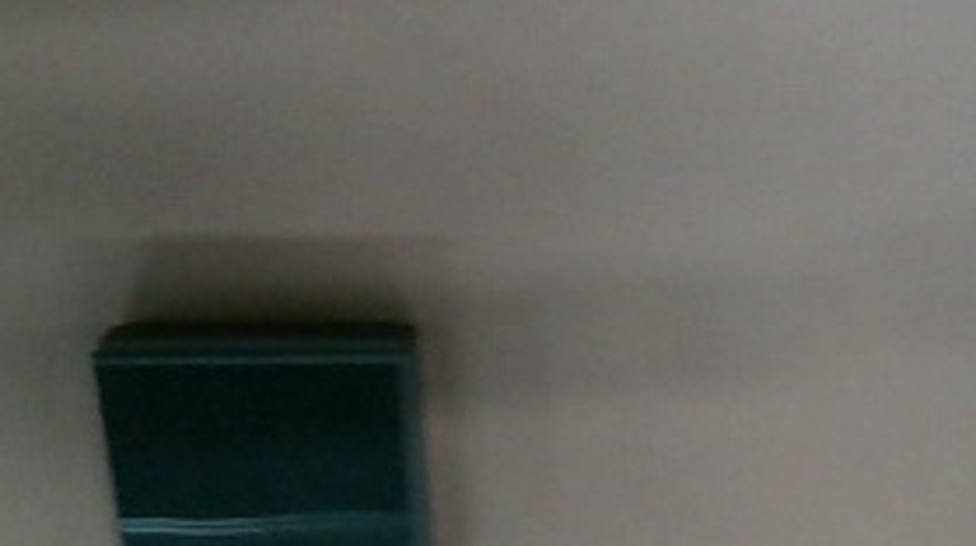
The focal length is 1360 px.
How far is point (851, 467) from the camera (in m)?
0.320
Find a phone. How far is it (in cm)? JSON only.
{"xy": [267, 491], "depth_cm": 30.4}
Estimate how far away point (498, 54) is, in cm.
29.3
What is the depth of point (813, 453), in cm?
31.9
